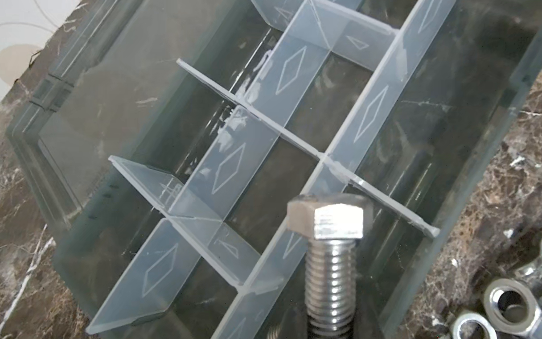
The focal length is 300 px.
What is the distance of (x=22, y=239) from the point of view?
1.102 feet

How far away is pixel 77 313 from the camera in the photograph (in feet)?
0.929

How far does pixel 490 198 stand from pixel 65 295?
1.091 feet

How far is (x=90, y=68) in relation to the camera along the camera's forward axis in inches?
13.88

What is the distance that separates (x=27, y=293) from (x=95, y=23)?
0.251m

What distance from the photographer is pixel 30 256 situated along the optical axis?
1.064 ft

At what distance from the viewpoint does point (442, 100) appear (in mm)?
177

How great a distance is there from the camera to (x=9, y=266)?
334 mm

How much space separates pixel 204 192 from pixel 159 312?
9.2cm

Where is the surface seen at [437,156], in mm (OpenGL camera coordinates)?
(105, 7, -172)

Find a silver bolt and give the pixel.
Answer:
[329,251]

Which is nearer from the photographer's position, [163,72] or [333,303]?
[333,303]

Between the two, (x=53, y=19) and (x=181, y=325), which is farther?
(x=53, y=19)

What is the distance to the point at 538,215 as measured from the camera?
0.468 ft

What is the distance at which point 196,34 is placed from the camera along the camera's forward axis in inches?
11.66

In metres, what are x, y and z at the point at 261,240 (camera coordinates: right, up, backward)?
(-0.004, -0.046, -0.218)

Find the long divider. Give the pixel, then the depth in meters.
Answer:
(372, 113), 0.165 meters

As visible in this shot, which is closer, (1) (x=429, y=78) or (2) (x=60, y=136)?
(1) (x=429, y=78)

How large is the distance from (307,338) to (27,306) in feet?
1.055
